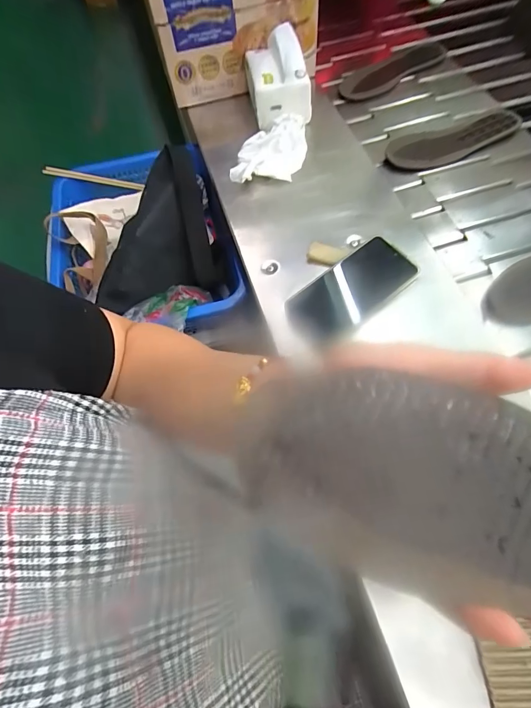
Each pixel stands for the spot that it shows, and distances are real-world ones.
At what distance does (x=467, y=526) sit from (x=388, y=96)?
2.803 ft

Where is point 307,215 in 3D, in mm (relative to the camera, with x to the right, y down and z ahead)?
(62, -206, 546)

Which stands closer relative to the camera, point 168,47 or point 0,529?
point 0,529

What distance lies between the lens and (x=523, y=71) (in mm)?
774

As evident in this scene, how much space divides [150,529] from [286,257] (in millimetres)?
417

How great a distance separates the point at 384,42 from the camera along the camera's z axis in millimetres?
861

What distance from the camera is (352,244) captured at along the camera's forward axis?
51.1cm

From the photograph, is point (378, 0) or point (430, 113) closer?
point (430, 113)

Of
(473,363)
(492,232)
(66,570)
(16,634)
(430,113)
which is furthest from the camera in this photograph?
(430,113)

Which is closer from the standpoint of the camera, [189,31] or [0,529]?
[0,529]

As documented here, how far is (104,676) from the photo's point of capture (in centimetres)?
13.0

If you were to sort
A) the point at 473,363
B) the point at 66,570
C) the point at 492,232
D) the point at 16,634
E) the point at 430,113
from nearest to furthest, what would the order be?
the point at 16,634
the point at 66,570
the point at 473,363
the point at 492,232
the point at 430,113

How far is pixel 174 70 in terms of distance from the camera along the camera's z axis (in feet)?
2.126

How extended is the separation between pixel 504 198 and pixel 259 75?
17.55 inches

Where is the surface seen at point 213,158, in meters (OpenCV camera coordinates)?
(-0.111, -0.415, 0.780)

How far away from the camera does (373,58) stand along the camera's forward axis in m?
0.839

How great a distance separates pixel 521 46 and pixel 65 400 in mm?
1131

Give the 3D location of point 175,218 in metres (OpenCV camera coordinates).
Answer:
(-0.135, -0.204, 0.554)

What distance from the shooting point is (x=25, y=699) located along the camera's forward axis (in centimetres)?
11.3

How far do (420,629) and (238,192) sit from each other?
595 millimetres

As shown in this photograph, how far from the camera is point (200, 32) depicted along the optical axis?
0.614m

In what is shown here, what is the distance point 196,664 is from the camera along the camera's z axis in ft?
0.563

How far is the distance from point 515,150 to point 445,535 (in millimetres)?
760
